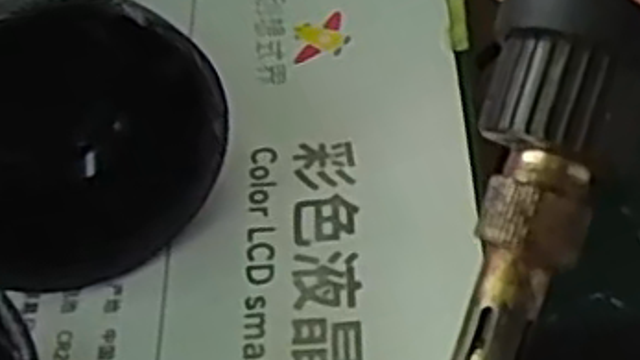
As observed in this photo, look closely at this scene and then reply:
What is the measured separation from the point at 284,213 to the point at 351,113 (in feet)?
0.111

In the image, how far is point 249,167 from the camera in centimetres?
24.7

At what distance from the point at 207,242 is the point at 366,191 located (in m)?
0.037

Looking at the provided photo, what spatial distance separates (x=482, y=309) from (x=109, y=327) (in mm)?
112

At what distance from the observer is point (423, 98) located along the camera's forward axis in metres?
0.259

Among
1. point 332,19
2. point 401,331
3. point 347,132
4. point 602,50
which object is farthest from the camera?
point 332,19

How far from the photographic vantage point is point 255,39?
27.5 centimetres

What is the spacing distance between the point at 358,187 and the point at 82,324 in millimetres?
67

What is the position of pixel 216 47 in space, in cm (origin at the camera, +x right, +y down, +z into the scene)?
(-2.6, -3.4, 27.4)

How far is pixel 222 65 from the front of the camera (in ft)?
0.888

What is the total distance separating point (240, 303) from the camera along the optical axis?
0.737ft

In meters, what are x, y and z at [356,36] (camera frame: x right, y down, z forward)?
(0.009, -0.037, 0.274)

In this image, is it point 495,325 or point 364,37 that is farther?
point 364,37

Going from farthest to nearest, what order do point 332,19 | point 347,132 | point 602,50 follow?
point 332,19 → point 347,132 → point 602,50

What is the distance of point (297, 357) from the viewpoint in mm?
215

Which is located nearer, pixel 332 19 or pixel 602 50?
pixel 602 50

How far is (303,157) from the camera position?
0.813ft

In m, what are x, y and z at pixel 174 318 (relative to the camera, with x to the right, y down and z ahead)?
(-0.030, 0.029, 0.224)

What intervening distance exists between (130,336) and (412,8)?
11.5 cm

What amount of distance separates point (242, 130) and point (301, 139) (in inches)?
0.55

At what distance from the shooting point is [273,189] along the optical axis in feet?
0.796

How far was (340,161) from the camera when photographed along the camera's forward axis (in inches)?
9.73
